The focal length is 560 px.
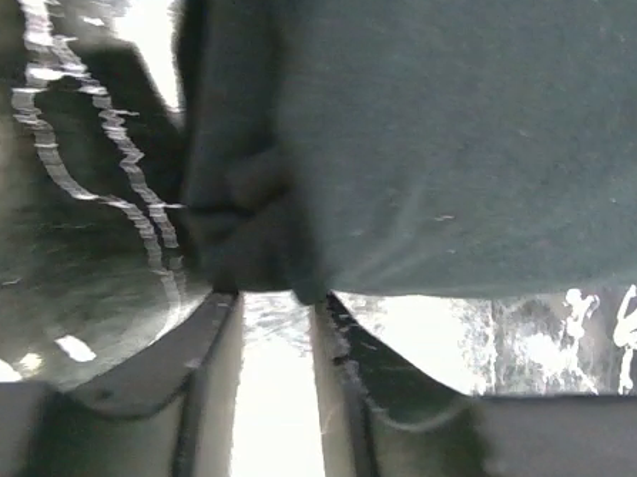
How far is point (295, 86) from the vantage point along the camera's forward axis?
135mm

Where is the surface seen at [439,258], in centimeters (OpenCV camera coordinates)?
(3.8, 0.6, 18.0)

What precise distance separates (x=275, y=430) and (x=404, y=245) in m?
0.07

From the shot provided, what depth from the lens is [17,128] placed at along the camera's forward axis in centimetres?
11.3

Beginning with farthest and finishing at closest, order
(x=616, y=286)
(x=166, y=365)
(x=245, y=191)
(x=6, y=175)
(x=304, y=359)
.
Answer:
(x=616, y=286) > (x=304, y=359) > (x=245, y=191) > (x=6, y=175) > (x=166, y=365)

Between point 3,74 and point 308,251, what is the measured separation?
0.08 m

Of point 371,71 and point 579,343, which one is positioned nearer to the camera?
point 371,71

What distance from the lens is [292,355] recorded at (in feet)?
0.57

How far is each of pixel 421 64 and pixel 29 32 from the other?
96 mm

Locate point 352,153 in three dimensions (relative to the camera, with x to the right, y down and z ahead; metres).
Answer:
(0.009, -0.022, 0.146)

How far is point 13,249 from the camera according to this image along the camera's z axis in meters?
0.12

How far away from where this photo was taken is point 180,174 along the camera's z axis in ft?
0.44

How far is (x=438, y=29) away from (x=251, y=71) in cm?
5.3

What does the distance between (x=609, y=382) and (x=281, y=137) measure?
21.6cm

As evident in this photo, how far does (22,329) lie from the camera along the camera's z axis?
132 mm

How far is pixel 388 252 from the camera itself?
6.59 inches

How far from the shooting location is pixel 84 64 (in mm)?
114

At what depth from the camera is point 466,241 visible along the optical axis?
183mm

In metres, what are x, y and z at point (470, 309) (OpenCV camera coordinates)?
(0.054, 0.025, 0.202)

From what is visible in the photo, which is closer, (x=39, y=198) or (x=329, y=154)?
(x=39, y=198)

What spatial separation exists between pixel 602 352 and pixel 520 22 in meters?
0.16

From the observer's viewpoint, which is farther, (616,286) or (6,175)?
(616,286)

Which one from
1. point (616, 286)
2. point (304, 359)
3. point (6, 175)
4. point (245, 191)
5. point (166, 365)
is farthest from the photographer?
point (616, 286)
